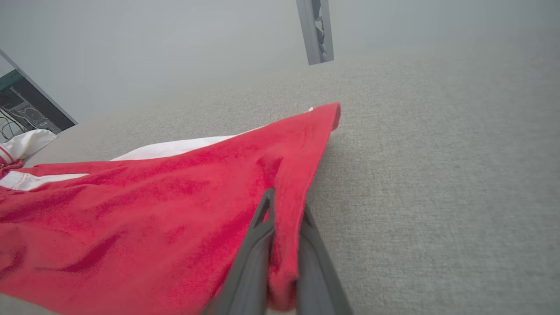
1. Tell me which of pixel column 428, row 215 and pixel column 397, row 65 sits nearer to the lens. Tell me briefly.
Going with pixel column 428, row 215.
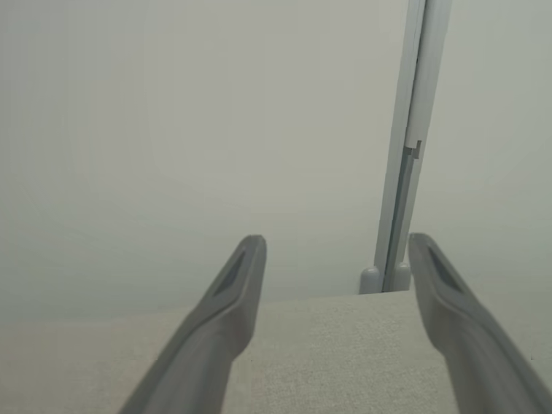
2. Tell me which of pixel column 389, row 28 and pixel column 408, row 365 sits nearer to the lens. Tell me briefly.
Going with pixel column 408, row 365.
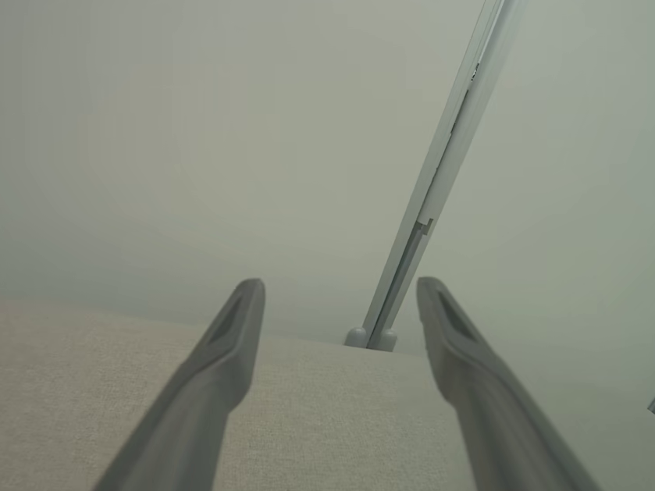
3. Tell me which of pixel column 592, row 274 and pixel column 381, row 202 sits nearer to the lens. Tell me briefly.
Going with pixel column 381, row 202.
